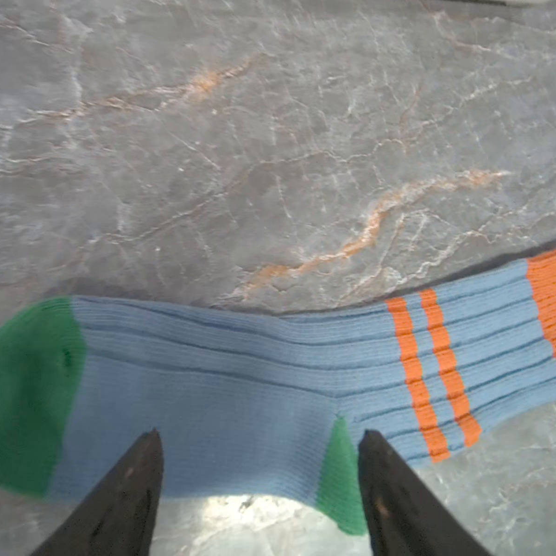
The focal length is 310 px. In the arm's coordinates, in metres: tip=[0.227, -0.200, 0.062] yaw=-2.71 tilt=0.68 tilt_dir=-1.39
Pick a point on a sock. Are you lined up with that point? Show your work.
Sock: pixel (260, 394)
Going straight down, the gripper lands at: (232, 415)
Offset right in the image ≈ 0.012 m
Offset up in the image ≈ 0.008 m
Image right, in the arm's axes = (cos(yaw), sin(yaw)) = (cos(-2.71), sin(-2.71)) = (-0.908, -0.418)
Image up, in the arm's axes = (-sin(yaw), cos(yaw)) = (0.418, -0.908)
Move = offset right × image right + offset up × image up = 0.012 × (-0.908, -0.418) + 0.008 × (0.418, -0.908) = (-0.008, -0.012) m
Goal = tip + move = (0.227, -0.200) + (-0.008, -0.012) = (0.219, -0.212) m
Length of the move = √((-0.008)² + (-0.012)²) = 0.014 m
Lined up (within 0.02 m)? 0.014 < 0.02, so yes
